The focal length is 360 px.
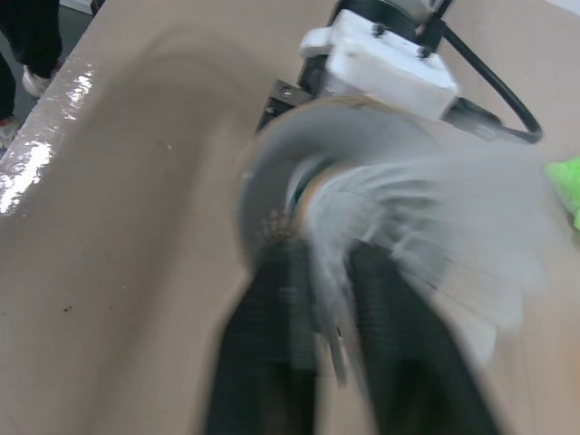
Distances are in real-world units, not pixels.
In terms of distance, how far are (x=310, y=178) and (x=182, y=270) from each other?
0.14 metres

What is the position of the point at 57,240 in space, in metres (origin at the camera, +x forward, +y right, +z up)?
(0.207, -0.139, -0.014)

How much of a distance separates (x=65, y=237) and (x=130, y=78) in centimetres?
13.9

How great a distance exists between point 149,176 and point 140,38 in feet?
0.46

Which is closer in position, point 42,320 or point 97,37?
point 42,320

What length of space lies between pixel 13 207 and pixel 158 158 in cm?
9.0

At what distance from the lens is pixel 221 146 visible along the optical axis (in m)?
0.27

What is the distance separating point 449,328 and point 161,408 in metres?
0.17

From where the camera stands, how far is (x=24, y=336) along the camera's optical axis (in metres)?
0.18

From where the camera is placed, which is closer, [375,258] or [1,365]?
[375,258]

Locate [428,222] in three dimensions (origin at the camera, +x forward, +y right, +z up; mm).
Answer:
(115, 44, -2)

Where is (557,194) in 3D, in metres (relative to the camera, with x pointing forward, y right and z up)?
(0.340, 0.257, 0.022)

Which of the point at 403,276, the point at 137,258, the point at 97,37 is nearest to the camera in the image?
the point at 403,276

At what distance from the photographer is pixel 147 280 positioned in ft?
0.69

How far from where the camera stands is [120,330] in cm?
19.5

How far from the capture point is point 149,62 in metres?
0.29

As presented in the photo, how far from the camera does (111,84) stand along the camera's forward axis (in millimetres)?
269

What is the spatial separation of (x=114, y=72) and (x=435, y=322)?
0.982 feet

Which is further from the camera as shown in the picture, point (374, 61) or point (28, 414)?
point (28, 414)

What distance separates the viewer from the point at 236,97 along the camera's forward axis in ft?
0.97

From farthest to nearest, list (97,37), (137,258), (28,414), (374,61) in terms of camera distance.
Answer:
(97,37)
(137,258)
(28,414)
(374,61)

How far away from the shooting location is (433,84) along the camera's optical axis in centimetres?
11.9

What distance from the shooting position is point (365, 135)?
4.46 inches
